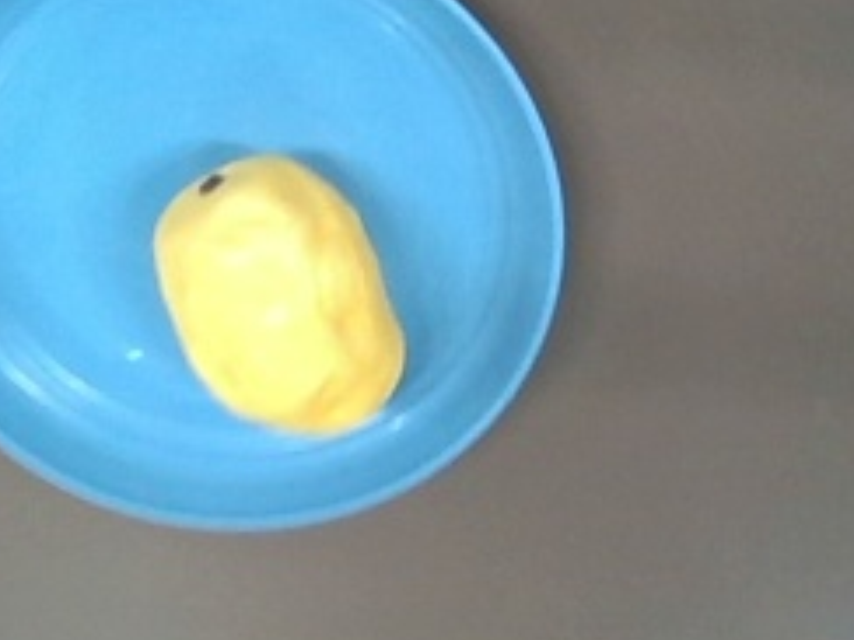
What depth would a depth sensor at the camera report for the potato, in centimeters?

36.8 centimetres

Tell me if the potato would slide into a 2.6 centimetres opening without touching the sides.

no

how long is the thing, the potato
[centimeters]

8.6 centimetres

